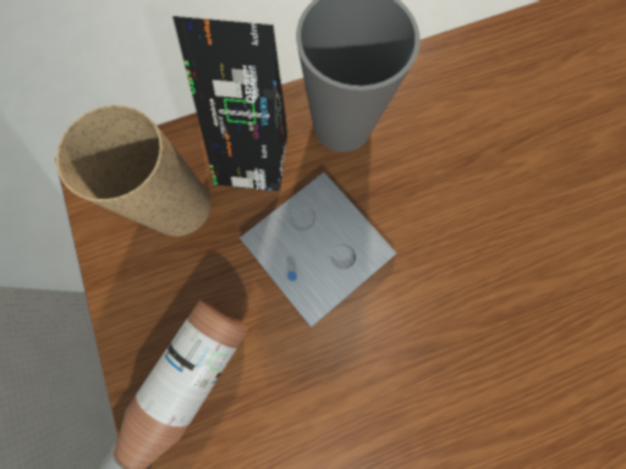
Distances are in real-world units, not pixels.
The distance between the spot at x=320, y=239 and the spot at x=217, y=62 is 15 centimetres.
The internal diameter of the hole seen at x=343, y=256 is 2 centimetres.
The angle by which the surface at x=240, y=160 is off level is 64 degrees.
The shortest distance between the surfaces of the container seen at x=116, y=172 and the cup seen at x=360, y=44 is 10 centimetres.
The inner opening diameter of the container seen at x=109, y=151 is 6 centimetres.
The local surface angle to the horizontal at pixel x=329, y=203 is 0 degrees.
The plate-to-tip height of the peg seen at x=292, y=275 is 1 centimetre.
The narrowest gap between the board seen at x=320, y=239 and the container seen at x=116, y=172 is 4 centimetres.
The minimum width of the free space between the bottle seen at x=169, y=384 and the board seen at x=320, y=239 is 4 centimetres.
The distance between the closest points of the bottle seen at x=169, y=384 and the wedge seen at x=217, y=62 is 10 centimetres.
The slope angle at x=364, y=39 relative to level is 83 degrees.
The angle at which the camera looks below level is 77 degrees.
